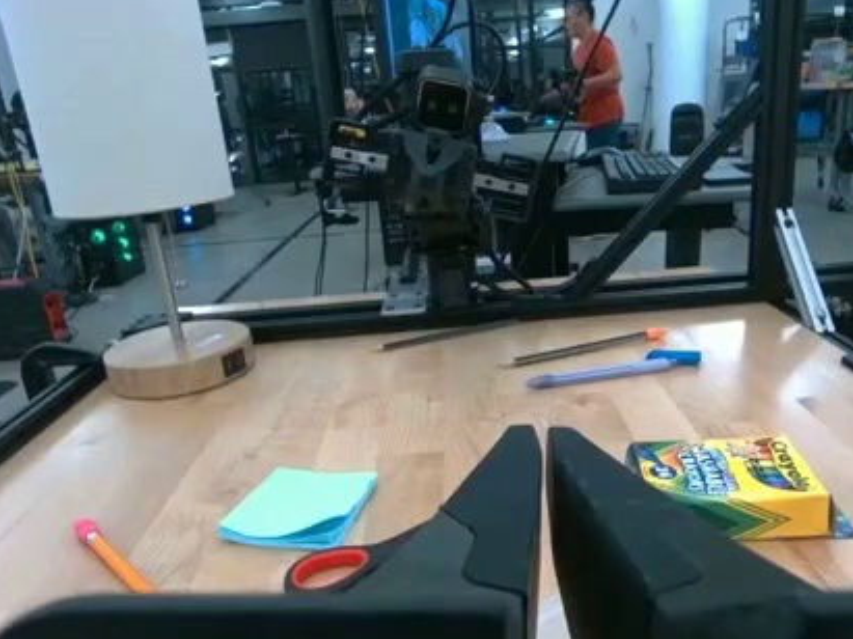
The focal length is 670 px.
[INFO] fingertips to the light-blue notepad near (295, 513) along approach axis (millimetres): 258
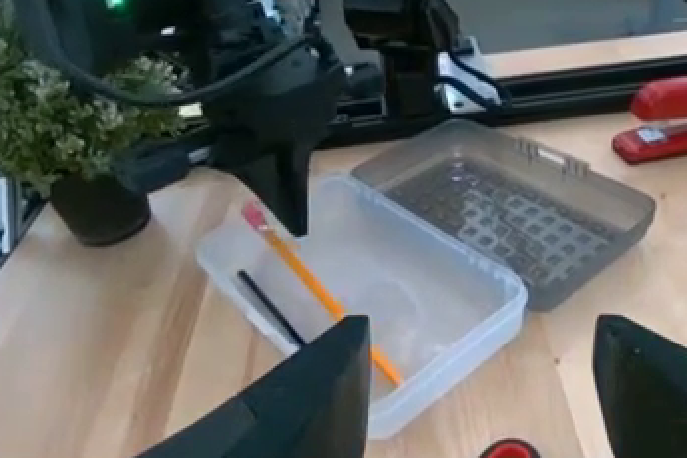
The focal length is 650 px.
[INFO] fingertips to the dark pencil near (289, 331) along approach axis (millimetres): 277
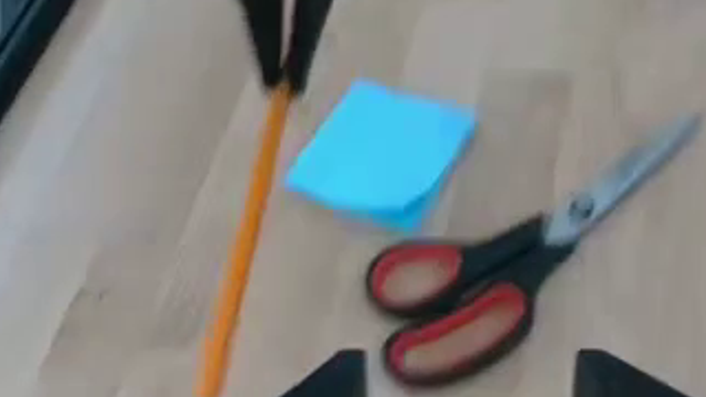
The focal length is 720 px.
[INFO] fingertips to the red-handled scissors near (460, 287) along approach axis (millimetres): 205
